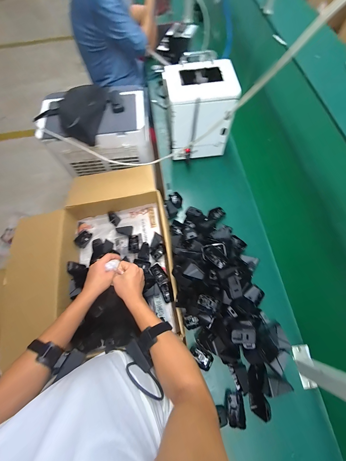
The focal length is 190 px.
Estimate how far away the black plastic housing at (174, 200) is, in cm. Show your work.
Edges: (171, 193), (181, 208)
Actual span ≈ 7.6 cm
Span in pixels = √((181 − 171)² + (208 − 193)²) = 18 px
Distance = focal length × actual span ÷ span in pixels = 190 × 7.6 ÷ 18 = 80.2 cm
